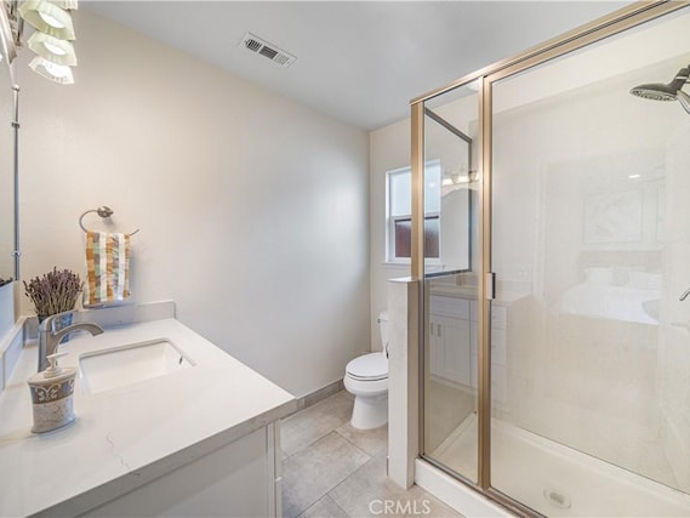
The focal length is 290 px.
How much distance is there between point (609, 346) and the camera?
5.42ft

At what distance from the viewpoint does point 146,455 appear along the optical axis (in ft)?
1.99

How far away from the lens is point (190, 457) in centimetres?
64

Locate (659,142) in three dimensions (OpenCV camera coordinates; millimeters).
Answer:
(1604, -596, 1477)

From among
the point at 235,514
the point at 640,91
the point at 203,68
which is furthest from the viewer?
the point at 203,68

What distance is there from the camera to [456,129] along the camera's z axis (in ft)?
6.61

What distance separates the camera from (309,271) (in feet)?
8.02

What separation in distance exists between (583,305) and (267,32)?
2405mm

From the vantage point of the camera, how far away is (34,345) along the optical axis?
1.30m

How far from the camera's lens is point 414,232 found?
1664 millimetres

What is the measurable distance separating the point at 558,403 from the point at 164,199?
270cm

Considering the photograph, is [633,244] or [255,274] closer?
[633,244]

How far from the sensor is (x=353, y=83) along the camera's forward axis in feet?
6.84

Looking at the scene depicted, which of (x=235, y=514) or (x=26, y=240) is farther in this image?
(x=26, y=240)

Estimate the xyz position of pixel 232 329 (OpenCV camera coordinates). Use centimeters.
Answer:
(-77, 48, 200)

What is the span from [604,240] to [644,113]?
26.6 inches

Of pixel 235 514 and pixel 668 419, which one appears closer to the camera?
pixel 235 514

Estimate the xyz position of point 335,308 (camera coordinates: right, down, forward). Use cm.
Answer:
(-9, 45, 265)

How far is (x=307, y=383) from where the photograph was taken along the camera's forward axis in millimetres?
2433

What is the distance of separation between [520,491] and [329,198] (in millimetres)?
2270

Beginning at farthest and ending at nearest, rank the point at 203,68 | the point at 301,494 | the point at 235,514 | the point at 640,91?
1. the point at 203,68
2. the point at 301,494
3. the point at 640,91
4. the point at 235,514

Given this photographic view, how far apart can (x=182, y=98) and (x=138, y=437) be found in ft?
6.05

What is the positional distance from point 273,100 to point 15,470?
2273 mm
